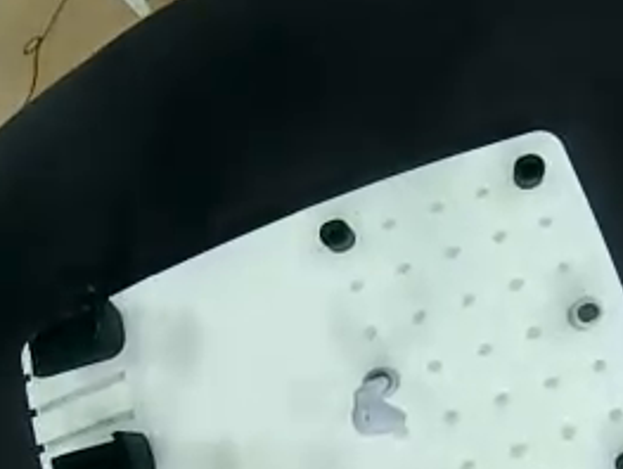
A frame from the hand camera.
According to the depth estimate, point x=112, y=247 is 26 centimetres from the camera.
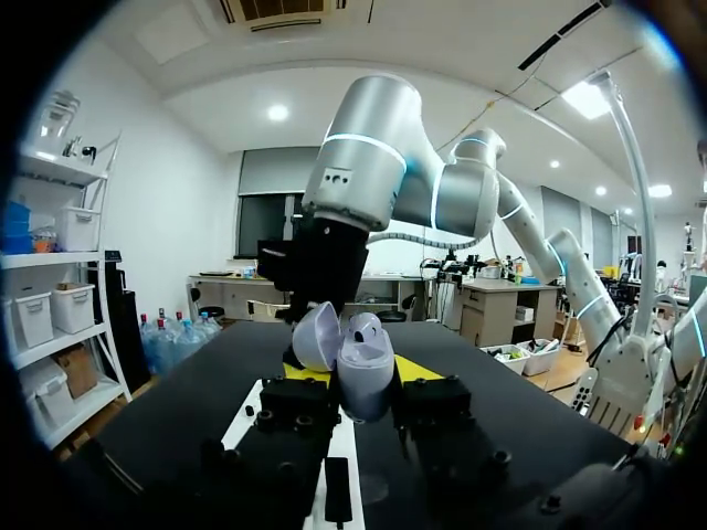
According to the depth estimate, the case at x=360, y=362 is 9 centimetres from the camera.
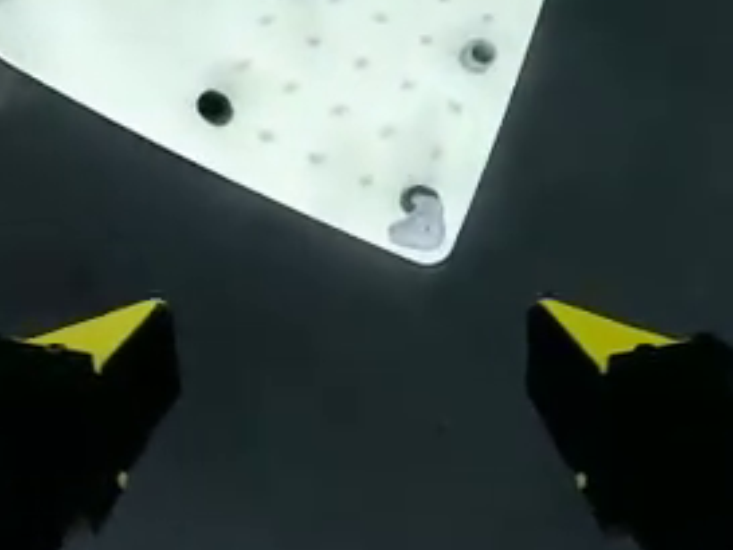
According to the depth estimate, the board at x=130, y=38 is 19 centimetres from the camera.
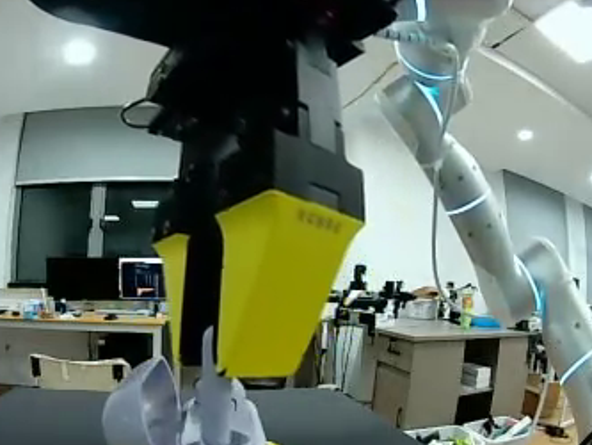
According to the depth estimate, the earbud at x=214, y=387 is 8 centimetres from the camera.
